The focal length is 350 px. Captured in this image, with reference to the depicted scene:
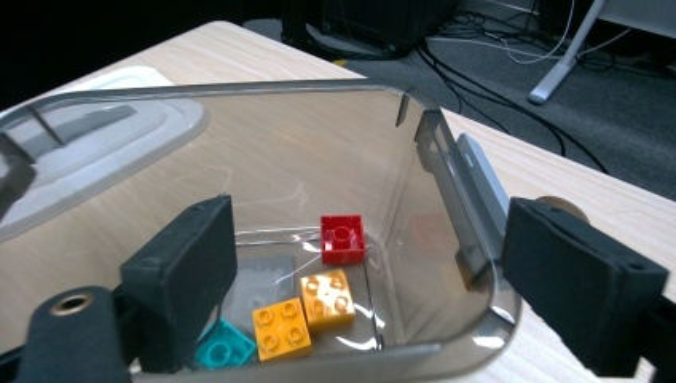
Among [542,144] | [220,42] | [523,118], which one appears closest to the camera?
[220,42]

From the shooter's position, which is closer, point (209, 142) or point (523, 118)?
point (209, 142)

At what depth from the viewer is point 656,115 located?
1.47 m

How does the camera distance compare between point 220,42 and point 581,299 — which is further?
point 220,42

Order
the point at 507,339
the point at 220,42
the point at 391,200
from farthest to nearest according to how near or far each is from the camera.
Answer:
the point at 220,42 > the point at 391,200 > the point at 507,339

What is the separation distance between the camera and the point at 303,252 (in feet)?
0.91

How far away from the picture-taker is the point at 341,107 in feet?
0.71

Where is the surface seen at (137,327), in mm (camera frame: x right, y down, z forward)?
(-36, 25, 62)

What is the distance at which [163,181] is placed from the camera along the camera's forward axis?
9.57 inches

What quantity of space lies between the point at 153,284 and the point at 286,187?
0.660 feet

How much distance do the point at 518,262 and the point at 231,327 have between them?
0.18 meters

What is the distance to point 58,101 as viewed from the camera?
0.629ft

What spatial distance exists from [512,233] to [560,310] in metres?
0.02

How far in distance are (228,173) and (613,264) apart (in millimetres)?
226

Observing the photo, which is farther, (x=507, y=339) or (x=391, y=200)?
(x=391, y=200)

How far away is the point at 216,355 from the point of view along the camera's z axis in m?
0.21

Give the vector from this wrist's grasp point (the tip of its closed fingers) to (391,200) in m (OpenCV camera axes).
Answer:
(0.030, 0.000, 0.138)

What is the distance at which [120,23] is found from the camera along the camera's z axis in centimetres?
97.9

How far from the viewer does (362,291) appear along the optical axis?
0.26 meters

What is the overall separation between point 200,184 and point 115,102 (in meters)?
0.07

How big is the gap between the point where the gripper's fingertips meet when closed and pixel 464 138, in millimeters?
115

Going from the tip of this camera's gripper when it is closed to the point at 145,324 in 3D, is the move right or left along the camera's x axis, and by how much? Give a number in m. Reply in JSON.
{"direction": "left", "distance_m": 0.044}

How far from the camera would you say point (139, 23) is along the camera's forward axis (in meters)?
1.03

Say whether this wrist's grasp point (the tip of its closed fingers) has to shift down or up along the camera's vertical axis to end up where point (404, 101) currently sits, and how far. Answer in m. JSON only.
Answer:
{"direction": "up", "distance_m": 0.060}

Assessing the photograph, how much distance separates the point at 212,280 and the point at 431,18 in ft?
6.52

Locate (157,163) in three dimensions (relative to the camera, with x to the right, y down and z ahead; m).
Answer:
(-0.121, -0.018, 0.232)

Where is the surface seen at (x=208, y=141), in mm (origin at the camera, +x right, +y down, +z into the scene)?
(-84, -32, 226)
